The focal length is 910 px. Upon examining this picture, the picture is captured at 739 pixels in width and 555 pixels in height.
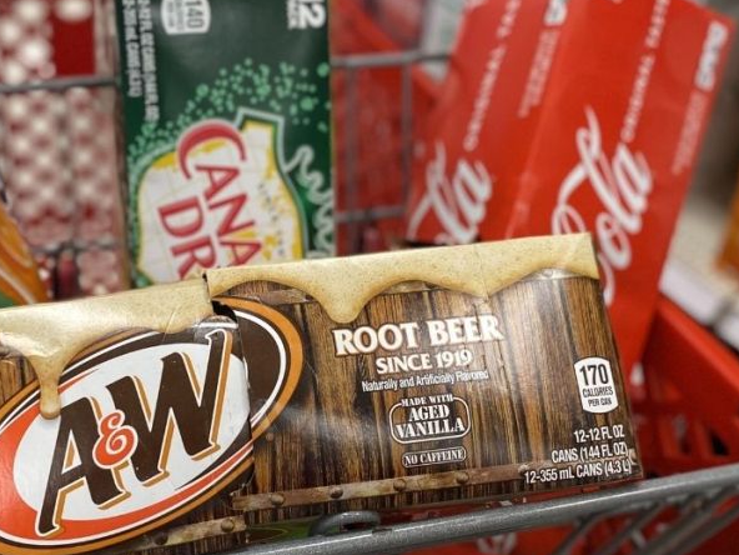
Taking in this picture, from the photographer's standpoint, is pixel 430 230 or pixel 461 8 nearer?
pixel 430 230

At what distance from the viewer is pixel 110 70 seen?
0.82 metres

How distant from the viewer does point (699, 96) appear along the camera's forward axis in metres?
0.90

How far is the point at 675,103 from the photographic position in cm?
88

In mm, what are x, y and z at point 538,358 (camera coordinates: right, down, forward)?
(106, 51, 588)

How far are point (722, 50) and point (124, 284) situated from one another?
61 cm

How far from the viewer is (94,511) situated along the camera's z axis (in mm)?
507

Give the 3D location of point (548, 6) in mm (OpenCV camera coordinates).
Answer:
(160, -245, 848)

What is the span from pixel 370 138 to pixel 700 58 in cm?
46

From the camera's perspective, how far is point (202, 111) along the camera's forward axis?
2.49 ft

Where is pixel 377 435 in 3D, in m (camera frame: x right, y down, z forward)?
(0.00, 0.10, 0.55)

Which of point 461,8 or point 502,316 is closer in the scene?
point 502,316

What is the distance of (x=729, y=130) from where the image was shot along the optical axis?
154cm

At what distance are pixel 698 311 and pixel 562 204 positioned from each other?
2.14 feet

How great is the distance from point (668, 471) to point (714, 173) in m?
0.86

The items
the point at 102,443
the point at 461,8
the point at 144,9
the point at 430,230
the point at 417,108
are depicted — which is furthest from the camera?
the point at 461,8

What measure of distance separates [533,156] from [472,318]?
0.27 meters

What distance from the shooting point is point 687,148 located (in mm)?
899

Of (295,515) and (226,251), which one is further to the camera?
(226,251)

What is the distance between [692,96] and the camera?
89 centimetres

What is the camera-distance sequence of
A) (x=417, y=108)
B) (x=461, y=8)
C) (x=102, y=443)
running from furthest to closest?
1. (x=461, y=8)
2. (x=417, y=108)
3. (x=102, y=443)

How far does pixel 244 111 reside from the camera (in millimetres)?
767

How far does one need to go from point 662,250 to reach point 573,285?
0.32 metres
